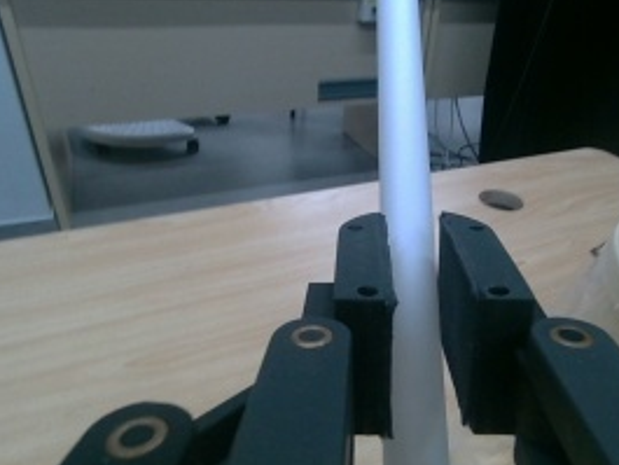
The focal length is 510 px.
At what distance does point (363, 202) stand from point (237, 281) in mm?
176

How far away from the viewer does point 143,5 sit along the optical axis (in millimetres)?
1293

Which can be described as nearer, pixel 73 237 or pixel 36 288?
pixel 36 288

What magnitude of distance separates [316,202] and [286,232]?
6.6 cm

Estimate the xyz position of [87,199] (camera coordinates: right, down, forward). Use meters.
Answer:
(-0.695, -0.104, 1.676)

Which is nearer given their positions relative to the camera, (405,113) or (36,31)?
(405,113)

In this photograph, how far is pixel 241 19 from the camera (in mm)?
1389

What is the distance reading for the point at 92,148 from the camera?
2.001 meters

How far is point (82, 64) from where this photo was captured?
1.314 metres

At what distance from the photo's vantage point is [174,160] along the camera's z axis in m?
1.948

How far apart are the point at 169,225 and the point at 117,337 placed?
5.70 inches

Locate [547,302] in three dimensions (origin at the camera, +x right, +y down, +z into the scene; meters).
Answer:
(0.191, 0.056, 0.388)

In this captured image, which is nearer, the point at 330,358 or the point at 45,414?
the point at 330,358

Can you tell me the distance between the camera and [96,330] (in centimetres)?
35.7

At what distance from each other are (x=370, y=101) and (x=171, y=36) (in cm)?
63.9

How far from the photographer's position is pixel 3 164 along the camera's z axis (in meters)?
1.350

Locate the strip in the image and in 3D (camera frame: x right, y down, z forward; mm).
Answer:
[407, 216], at (24, -4, 121)

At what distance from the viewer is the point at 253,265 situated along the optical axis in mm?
424
